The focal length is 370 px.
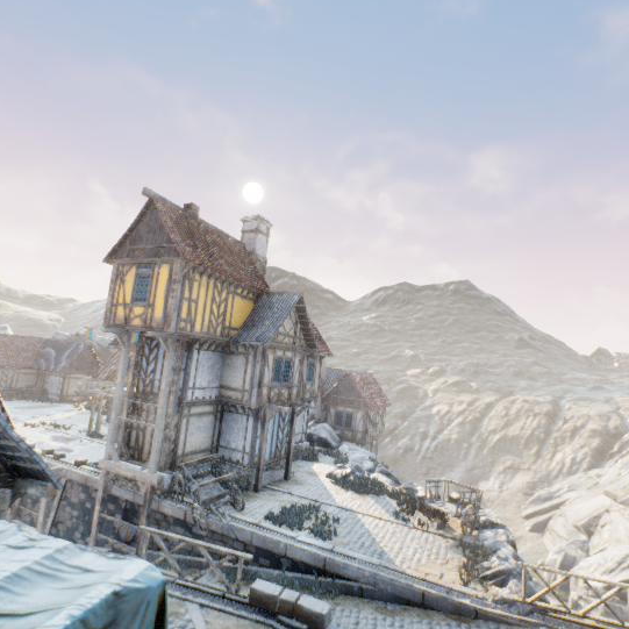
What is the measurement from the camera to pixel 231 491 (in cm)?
1481

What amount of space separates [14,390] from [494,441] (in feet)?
191

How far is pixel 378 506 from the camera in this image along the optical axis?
17305 mm

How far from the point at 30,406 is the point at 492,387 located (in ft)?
238

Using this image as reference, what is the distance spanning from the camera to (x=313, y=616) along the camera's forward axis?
8.60 m

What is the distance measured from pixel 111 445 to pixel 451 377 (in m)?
73.4

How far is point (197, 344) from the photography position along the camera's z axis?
16930mm

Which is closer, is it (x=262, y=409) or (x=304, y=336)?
(x=262, y=409)

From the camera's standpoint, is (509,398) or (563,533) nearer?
(563,533)

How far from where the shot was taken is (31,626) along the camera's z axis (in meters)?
4.00

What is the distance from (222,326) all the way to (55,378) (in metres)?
29.3

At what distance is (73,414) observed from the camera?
30993 mm

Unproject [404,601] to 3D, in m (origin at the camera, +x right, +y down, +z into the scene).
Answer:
(2.69, 8.66, 10.98)

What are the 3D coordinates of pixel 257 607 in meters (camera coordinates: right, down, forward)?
(-1.43, 7.37, 9.14)

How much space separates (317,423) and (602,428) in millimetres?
44854

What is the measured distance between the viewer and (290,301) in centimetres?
1948

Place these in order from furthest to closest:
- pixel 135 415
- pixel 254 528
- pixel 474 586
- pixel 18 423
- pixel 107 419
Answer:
pixel 107 419 → pixel 18 423 → pixel 135 415 → pixel 254 528 → pixel 474 586

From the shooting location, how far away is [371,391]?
1362 inches

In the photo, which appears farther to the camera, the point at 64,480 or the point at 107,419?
the point at 107,419

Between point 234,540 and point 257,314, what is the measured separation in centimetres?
1024

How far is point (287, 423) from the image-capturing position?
20433 millimetres

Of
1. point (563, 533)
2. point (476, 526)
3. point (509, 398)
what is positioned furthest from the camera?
point (509, 398)

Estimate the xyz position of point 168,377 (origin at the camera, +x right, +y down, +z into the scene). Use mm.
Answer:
(-6292, 2748, 15886)
